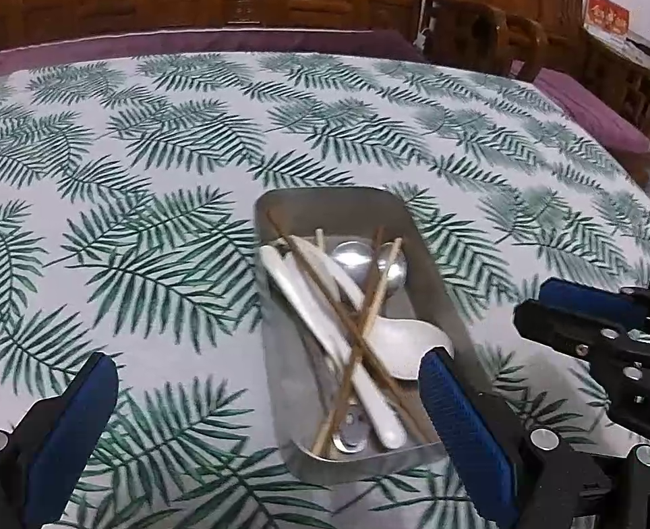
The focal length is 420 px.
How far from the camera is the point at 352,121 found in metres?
0.529

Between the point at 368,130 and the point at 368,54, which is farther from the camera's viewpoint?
the point at 368,54

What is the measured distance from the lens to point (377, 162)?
0.464 meters

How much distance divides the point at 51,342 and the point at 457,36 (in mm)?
1155

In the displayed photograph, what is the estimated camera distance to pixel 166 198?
0.375 meters

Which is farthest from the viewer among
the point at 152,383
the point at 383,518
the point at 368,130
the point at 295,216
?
the point at 368,130

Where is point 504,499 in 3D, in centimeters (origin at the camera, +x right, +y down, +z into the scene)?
(3.9, 5.0, 7.2)

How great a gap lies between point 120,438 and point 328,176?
0.322 metres

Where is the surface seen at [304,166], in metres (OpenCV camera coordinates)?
(-0.021, -0.106, 0.441)

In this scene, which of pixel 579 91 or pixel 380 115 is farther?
pixel 579 91

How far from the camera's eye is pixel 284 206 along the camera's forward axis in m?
0.329

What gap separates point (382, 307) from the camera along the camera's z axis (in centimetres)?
32.1

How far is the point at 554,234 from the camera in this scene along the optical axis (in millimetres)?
429

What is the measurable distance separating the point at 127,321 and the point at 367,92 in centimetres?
50.0

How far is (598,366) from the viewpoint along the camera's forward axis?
0.444 ft

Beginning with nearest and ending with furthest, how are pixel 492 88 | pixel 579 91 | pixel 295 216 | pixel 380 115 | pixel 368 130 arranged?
pixel 295 216 < pixel 368 130 < pixel 380 115 < pixel 492 88 < pixel 579 91

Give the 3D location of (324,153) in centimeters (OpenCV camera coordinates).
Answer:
(0.1, -12.7, 46.5)

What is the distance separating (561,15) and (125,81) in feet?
5.535

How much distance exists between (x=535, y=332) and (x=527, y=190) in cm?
37.4

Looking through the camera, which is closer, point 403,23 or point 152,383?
point 152,383

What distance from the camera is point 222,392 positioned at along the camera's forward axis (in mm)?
255

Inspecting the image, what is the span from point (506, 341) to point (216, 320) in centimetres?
23.1

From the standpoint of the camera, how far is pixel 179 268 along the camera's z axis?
1.048 feet
